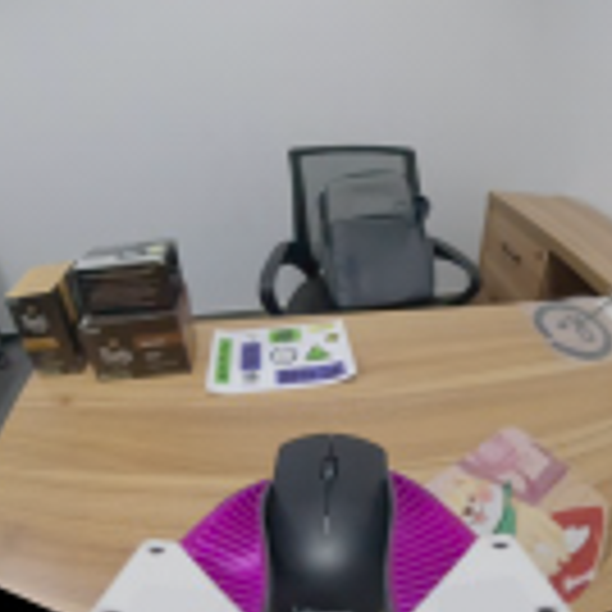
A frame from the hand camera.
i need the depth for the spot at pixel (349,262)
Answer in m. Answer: 1.128 m
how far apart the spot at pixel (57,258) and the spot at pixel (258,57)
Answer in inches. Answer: 51.1 in
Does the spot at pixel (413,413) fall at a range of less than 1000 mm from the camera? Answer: yep
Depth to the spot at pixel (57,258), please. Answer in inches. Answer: 65.9 in
